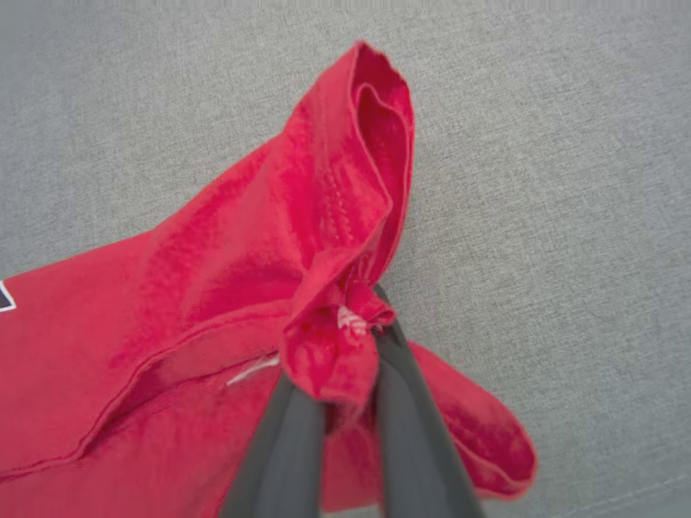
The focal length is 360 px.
### Tell me the distance from the viewpoint to the garment at pixel (281, 237). Use cm. Roughly is fine. Say it as you would aloud.
twelve centimetres

### how far is the spot at (585, 294) from the garment at pixel (281, 237) in real life
Use cm. Roughly is fine. Say it as you would aloud.
thirteen centimetres

### Find the difference in distance from the camera, the spot at (134, 116) versus the spot at (458, 306). Use cm. Roughly is fine. Say it as you would aloud.
four centimetres

### The spot at (543, 211) is how far from the camera? Use cm. Roughly is fine. Say it as you would aloud.
sixteen centimetres

### Which is farther from the spot the photo was taken from, the spot at (655, 42) or the spot at (585, 294)?
the spot at (655, 42)

### I'd like the distance from the camera to the spot at (1, 451). Use cm. Roughly is fine. Say it as you would aloud.
sixteen centimetres

